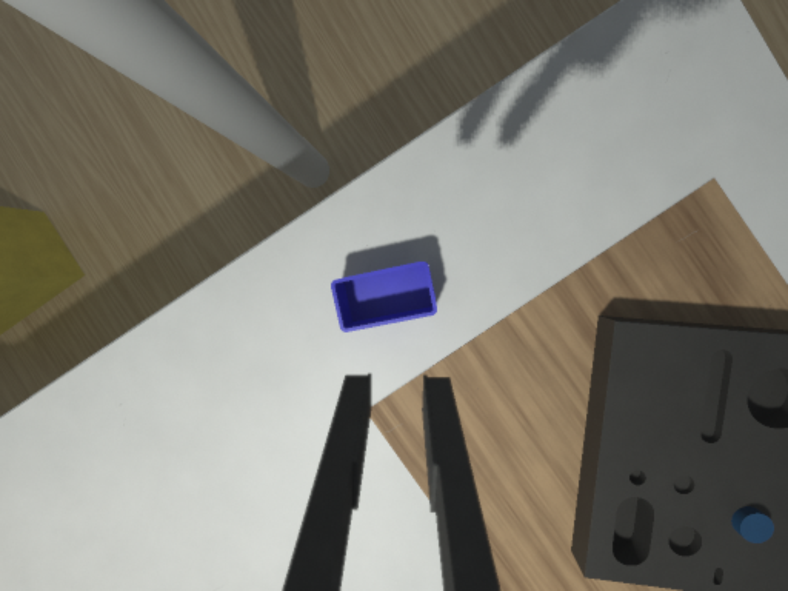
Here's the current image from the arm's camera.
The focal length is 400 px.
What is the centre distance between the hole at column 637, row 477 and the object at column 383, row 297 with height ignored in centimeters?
20.7
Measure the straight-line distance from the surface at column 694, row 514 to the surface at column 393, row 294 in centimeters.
24.9
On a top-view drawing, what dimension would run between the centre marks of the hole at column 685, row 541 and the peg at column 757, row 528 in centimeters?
4.1
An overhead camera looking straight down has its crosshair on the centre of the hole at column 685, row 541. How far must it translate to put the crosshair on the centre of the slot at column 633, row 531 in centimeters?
3.4
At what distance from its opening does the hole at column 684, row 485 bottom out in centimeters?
0.4
